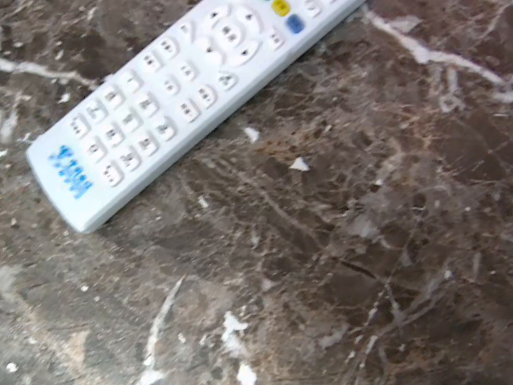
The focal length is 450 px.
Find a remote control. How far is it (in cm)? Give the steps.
Location: (205, 66)
Opposite edges: (166, 31), (234, 110)
Span in the image = √((234 - 166)² + (110 - 31)²) = 104 px
Actual span ≈ 5.0 cm
Depth = focal length · actual span / span in the image = 450 · 5.0 / 104 = 21.6 cm
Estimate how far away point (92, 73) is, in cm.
24.3
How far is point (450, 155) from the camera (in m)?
0.211
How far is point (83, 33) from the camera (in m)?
0.247
